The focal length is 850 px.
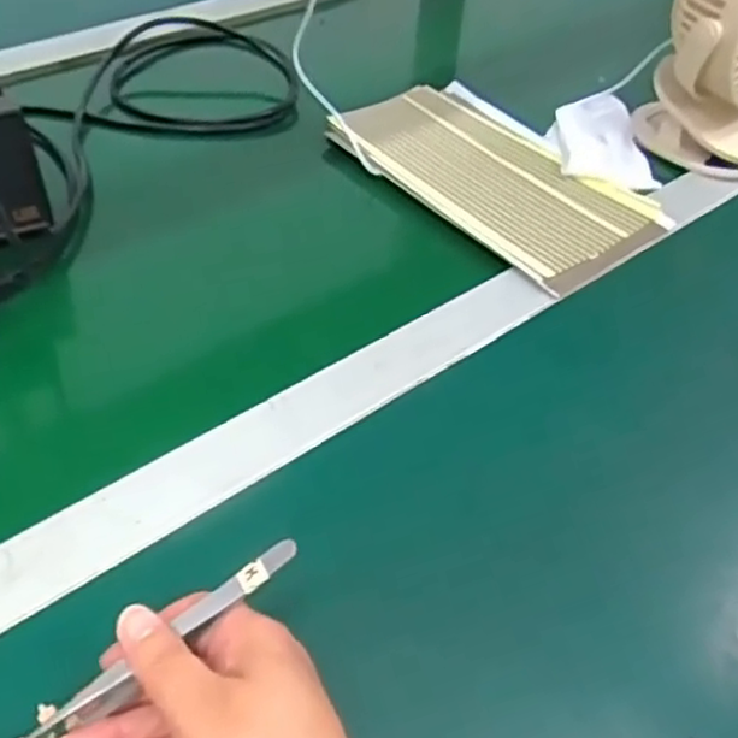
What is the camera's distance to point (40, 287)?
56.4cm

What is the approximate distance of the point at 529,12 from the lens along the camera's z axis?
4.092 ft

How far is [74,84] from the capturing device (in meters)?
0.727

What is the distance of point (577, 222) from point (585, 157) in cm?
7.3

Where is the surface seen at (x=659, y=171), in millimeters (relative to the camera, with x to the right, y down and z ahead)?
(235, -160, 687)

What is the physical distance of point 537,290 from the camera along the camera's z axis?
554 millimetres

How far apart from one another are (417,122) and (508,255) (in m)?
0.183

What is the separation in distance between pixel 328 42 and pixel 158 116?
0.253m

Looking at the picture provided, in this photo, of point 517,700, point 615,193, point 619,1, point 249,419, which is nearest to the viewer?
point 249,419

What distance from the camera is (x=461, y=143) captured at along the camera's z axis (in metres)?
0.681

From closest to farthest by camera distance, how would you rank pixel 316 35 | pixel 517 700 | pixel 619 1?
pixel 517 700 < pixel 316 35 < pixel 619 1

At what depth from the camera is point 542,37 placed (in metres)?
1.251

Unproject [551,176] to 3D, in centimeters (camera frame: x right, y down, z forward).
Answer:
(14.2, -15.0, 65.9)

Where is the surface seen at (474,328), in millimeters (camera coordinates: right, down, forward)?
(65, -25, 523)

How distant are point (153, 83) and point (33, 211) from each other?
223 mm

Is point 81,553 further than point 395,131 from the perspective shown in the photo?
No

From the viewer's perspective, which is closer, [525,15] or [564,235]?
[564,235]

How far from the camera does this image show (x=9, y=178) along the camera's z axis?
0.533m

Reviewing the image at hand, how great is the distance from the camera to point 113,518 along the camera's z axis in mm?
412

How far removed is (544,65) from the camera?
4.146 ft

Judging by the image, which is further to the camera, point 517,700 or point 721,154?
point 721,154

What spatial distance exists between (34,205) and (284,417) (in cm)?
23.3

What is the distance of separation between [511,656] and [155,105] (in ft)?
1.694
